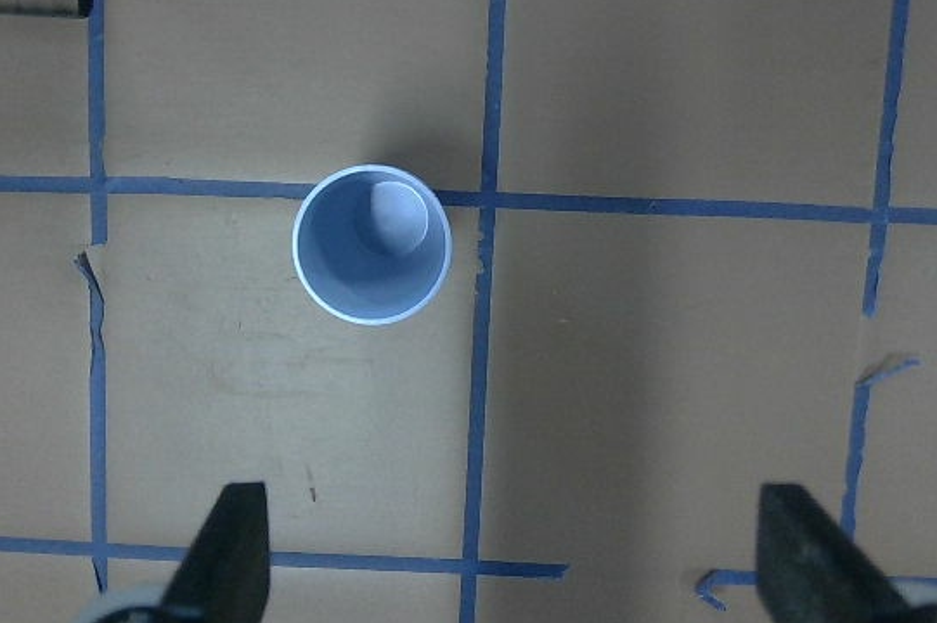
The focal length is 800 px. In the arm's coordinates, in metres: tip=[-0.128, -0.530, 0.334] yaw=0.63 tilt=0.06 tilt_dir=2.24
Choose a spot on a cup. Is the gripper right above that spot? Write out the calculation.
Cup: at (373, 232)
Spot straight below the gripper: (470, 275)
Error right in the picture ≈ -0.060 m
Error up in the picture ≈ 0.029 m
Picture right, in the arm's axes = (cos(yaw), sin(yaw)) = (cos(0.63), sin(0.63)) = (0.808, 0.589)
Picture up, in the arm's axes = (-sin(yaw), cos(yaw)) = (-0.589, 0.808)
Move = error right × picture right + error up × picture up = -0.060 × (0.808, 0.589) + 0.029 × (-0.589, 0.808) = (-0.066, -0.012) m
Goal = tip + move = (-0.128, -0.530) + (-0.066, -0.012) = (-0.194, -0.542) m
Distance to move = √((-0.066)² + (-0.012)²) = 0.067 m
Lined up (within 0.02 m)? 0.067 ≥ 0.02, so no
